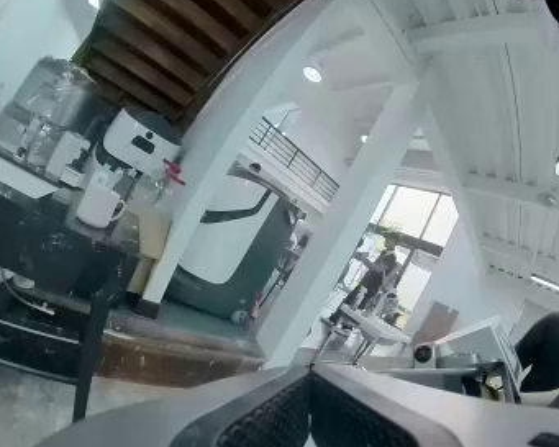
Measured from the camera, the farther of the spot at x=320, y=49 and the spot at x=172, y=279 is the spot at x=320, y=49.
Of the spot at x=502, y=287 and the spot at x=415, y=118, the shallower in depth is the spot at x=415, y=118.
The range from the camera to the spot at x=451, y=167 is 7.6ft.
